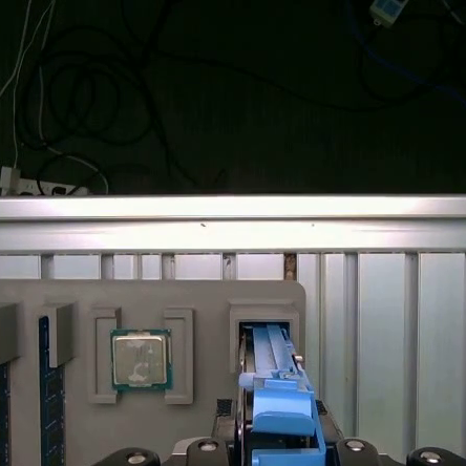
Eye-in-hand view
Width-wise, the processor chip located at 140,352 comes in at 3.5 cm.
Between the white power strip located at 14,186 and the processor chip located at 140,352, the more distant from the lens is the white power strip.
